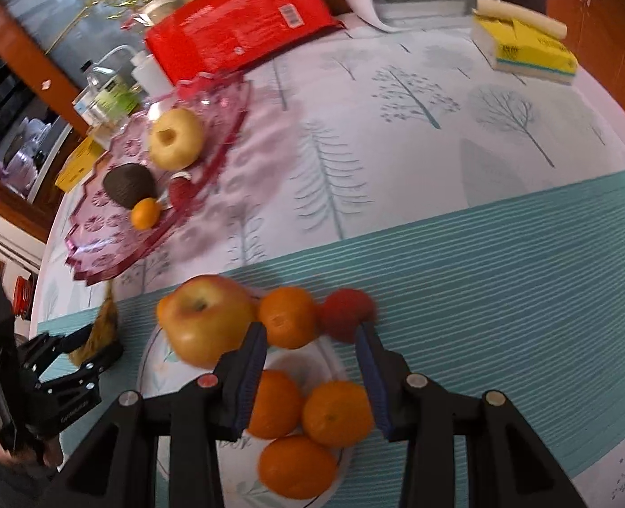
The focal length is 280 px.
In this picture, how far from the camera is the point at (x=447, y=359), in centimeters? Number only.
14.5

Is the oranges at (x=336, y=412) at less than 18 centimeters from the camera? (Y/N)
Y

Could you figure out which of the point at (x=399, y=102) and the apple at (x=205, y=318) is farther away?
point at (x=399, y=102)

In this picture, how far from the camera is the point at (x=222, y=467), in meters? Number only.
0.153

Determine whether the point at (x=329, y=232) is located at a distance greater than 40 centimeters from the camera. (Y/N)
N

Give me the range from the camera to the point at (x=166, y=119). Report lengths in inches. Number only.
9.5

